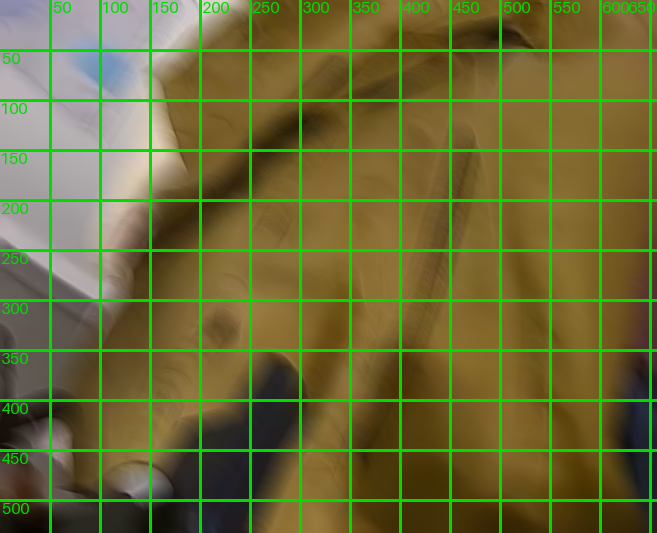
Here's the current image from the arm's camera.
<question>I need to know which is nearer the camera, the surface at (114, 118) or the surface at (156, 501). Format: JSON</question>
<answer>{"answer": "surface at (156, 501)"}</answer>
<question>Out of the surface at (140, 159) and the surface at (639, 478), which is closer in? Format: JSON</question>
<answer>{"answer": "surface at (639, 478)"}</answer>
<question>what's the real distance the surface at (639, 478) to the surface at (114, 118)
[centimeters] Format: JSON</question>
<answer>{"answer_cm": 107.4}</answer>
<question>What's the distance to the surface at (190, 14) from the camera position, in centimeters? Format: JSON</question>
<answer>{"answer_cm": 75.3}</answer>
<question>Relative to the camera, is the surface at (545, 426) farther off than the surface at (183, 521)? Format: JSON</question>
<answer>{"answer": true}</answer>
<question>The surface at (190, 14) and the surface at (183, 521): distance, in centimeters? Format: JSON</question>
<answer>{"answer_cm": 78.9}</answer>
